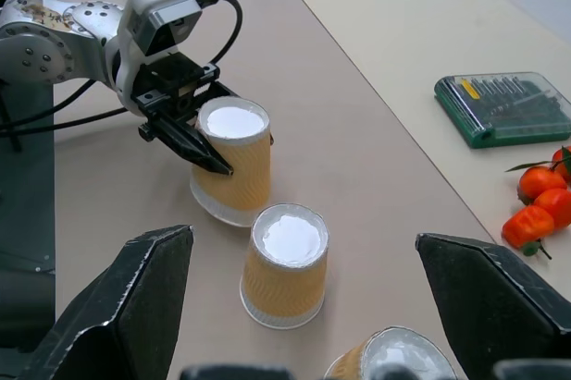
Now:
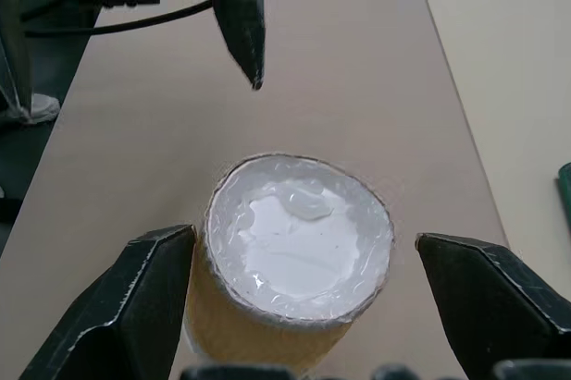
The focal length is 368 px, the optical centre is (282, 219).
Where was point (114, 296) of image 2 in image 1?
on the gripper
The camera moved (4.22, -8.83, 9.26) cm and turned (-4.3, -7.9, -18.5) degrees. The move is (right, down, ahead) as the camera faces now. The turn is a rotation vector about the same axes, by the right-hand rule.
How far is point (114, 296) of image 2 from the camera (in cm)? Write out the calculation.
Match in image 1: it moves with the camera, so can't triangulate
Depth ≈ 6.2 cm
